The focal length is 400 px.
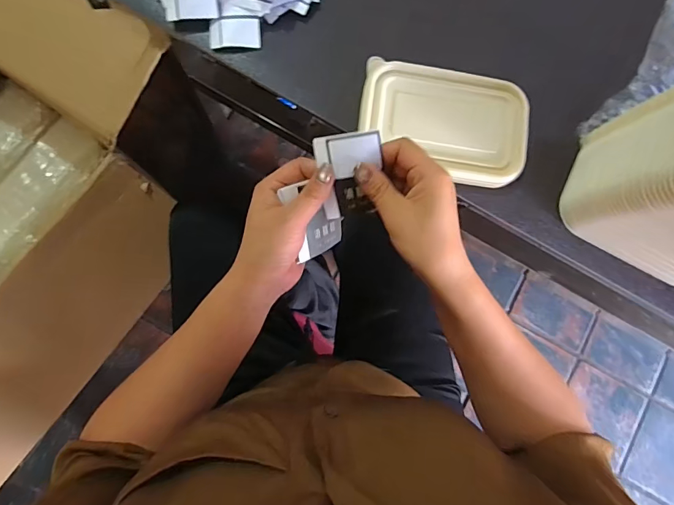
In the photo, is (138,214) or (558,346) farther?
(558,346)

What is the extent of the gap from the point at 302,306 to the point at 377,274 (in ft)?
0.956

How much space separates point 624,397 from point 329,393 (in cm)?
99.1

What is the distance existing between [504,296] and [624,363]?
0.342 metres

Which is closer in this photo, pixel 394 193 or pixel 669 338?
pixel 394 193

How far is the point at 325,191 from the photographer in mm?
320

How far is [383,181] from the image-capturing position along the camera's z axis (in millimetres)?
314

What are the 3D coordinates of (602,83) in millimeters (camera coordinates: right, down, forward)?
(313, -200, 475)

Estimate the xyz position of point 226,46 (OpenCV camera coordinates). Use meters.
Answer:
(-0.116, -0.216, 0.423)

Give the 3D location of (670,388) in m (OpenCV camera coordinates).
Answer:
(0.837, 0.341, 1.011)

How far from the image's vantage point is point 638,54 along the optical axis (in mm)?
483

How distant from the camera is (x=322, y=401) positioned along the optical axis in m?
0.342

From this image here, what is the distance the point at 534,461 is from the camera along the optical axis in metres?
0.331

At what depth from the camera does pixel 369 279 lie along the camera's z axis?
1.731ft

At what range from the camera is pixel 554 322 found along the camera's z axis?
102.9 centimetres

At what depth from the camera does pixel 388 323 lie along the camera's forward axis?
0.521 m

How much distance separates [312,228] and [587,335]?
97.1 cm

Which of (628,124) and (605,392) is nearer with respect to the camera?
(628,124)

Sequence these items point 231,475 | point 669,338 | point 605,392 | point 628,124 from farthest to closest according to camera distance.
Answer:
1. point 605,392
2. point 669,338
3. point 628,124
4. point 231,475

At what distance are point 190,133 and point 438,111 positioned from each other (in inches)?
28.67

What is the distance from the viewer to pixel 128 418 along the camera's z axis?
34.2cm

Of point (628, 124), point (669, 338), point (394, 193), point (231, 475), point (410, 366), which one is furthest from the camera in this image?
point (669, 338)

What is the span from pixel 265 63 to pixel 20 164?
551 mm
